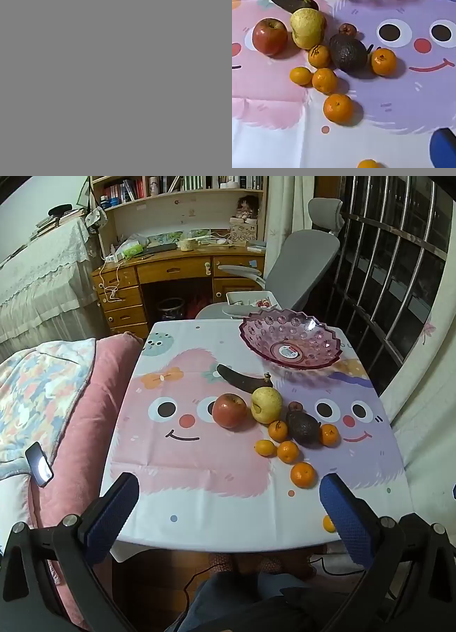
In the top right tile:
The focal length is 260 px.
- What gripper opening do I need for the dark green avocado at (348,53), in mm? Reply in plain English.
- Just about 72 millimetres.
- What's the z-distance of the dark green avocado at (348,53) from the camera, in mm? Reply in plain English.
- 398 millimetres or so.
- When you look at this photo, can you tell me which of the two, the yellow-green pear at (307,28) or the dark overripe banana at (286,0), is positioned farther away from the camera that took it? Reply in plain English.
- I think the dark overripe banana.
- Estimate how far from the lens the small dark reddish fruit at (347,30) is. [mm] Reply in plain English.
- Looks like 457 millimetres.
